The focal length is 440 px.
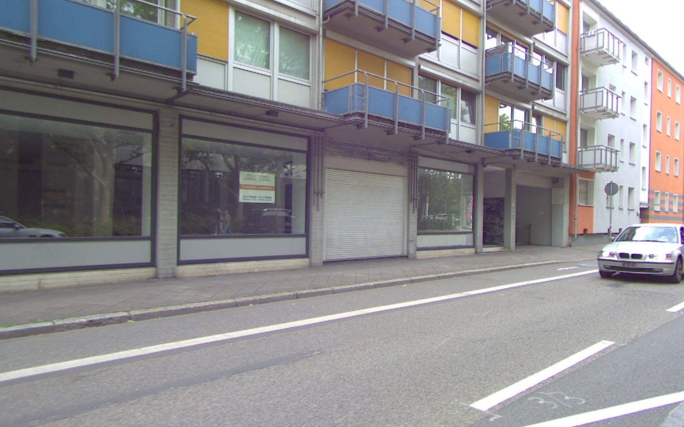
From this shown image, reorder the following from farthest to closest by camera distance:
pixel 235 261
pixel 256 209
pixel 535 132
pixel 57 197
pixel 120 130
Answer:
pixel 57 197
pixel 535 132
pixel 256 209
pixel 235 261
pixel 120 130

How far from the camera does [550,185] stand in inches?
897

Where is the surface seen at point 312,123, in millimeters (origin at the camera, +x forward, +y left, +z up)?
(11441, 763, 2248)

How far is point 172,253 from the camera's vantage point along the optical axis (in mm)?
9194

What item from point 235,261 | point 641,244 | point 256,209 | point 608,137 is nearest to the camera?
point 235,261

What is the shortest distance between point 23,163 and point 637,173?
35.7 meters

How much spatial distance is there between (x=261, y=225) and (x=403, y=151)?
504 centimetres

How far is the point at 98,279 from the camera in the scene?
833cm

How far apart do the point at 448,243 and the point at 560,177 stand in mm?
9868

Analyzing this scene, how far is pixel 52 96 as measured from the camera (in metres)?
7.79

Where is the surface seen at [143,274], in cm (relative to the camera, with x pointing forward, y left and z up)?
(888, 405, -119)

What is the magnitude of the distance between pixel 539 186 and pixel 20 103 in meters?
22.4

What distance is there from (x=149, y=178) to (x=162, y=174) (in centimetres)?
25

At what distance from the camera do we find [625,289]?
9.50 metres

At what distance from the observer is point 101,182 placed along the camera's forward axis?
1298 cm

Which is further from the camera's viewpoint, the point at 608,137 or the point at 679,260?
the point at 608,137

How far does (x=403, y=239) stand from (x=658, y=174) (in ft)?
95.2

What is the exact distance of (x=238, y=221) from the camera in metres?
14.9

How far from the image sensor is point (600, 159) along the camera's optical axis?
22.5m

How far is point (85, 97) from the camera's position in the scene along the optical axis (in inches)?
322

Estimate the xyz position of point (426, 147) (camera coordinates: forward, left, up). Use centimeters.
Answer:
(1503, -281, 212)

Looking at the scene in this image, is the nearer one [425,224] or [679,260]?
[679,260]

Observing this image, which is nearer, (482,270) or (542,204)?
(482,270)
